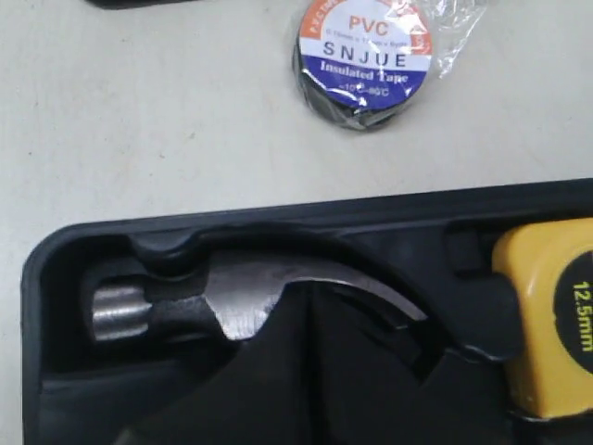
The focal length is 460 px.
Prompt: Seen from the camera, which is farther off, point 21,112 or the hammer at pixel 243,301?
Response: point 21,112

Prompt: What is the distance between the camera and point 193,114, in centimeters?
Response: 17.2 cm

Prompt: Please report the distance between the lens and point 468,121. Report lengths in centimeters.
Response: 18.6 cm

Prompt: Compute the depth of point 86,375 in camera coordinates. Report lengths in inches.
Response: 5.0 in

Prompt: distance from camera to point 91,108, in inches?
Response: 6.6 in

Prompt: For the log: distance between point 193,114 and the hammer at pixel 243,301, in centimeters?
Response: 7.4 cm

